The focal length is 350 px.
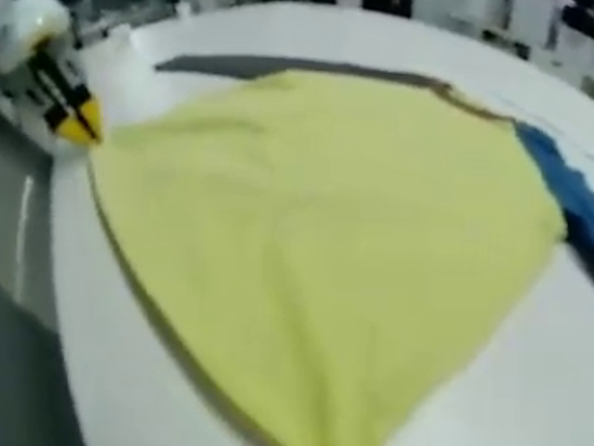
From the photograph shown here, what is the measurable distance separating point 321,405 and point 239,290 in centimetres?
7.3

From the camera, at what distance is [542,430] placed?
0.105 metres

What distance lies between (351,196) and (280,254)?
0.069 meters

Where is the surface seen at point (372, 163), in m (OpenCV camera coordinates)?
(0.057, -0.046, 0.257)

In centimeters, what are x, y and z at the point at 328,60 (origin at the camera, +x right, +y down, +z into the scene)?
(4.9, -26.6, 51.4)

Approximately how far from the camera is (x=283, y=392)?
0.122 m

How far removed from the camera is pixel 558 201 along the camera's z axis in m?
0.233

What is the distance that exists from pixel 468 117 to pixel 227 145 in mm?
263

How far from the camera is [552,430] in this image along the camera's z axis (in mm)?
104

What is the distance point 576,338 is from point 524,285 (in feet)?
0.152

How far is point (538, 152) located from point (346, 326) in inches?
12.18

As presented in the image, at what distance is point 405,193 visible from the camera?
22.8 cm

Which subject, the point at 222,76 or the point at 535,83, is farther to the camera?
the point at 535,83

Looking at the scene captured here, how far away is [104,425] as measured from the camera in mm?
111

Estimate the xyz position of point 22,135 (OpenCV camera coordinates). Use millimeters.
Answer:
(-316, -125, 305)

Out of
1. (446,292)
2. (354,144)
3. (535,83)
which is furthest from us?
(535,83)

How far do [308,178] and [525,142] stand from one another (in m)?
0.260

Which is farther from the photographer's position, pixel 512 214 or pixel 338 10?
pixel 338 10

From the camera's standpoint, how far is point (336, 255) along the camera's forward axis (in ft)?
0.597

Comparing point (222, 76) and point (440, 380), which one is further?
point (222, 76)

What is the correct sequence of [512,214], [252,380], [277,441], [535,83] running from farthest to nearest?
[535,83], [512,214], [252,380], [277,441]

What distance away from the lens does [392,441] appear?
10.9cm

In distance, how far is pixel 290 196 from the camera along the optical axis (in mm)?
223
